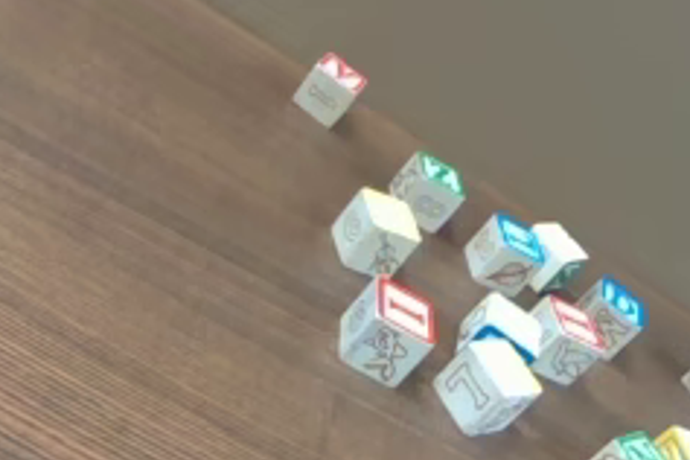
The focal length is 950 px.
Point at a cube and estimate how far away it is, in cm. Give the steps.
Location: (388, 324)
Endpoints: (357, 368), (418, 294)
Size in the image = √((418 - 357)² + (368 - 294)²) = 96 px
Real size ≈ 4.2 cm
Depth = focal length × real size / size in the image = 950 × 4.2 / 96 = 41.6 cm
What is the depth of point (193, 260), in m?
0.405
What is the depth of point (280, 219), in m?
0.470
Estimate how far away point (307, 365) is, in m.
0.393
